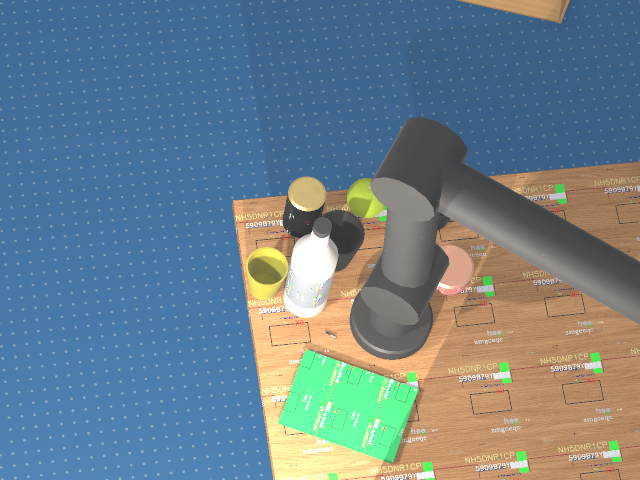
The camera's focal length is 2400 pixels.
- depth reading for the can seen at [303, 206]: 4.1 m
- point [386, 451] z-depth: 4.0 m
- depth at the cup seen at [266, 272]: 4.2 m
